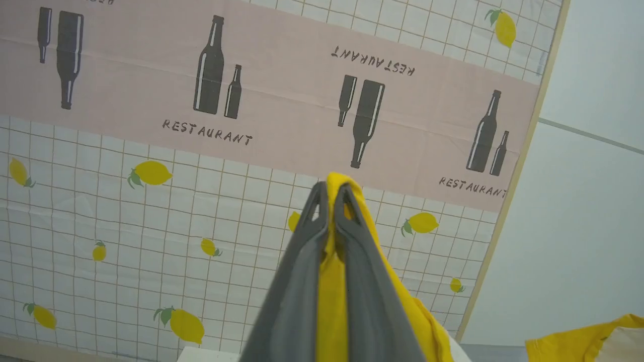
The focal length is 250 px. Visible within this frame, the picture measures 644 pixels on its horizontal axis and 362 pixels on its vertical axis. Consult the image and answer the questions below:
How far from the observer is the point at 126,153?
47.8 centimetres

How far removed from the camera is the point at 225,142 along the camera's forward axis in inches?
19.35

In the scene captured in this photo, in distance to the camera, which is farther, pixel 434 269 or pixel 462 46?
pixel 434 269

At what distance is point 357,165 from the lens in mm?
525

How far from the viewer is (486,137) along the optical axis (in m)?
0.543

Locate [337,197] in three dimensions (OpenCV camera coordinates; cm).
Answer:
(0.6, 0.9, 9.1)

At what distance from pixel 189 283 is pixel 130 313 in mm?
165

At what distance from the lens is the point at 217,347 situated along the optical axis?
579 millimetres

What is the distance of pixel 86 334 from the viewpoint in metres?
0.549

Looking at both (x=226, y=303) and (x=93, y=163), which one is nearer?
(x=93, y=163)

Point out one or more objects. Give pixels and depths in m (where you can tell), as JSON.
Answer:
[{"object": "garment", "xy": [334, 281]}, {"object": "wall cloth", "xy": [151, 151], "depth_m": 0.481}, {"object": "wooden strip", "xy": [518, 166], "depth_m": 0.562}]

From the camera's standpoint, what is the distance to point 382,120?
1.690 feet

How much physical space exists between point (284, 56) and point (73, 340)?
2.725 feet

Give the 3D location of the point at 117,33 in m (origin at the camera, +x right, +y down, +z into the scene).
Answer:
(-0.378, -0.259, 0.437)

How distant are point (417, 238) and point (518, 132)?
33.4 centimetres

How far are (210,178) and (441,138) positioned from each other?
1.638 feet

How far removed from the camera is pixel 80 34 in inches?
16.98
